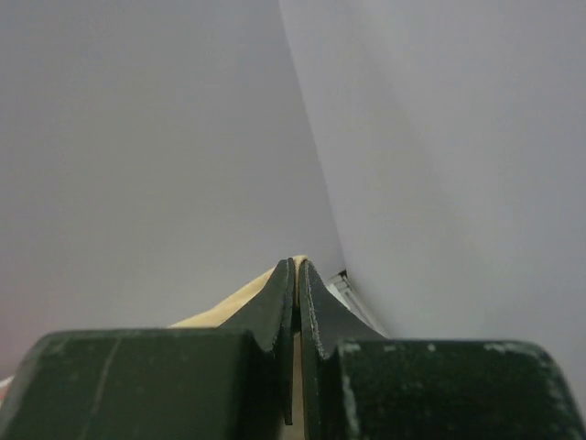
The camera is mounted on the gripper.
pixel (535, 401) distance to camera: 30 mm
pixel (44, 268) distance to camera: 764 mm
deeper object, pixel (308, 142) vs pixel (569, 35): pixel (308, 142)
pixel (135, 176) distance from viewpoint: 746 mm
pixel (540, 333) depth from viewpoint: 374 mm
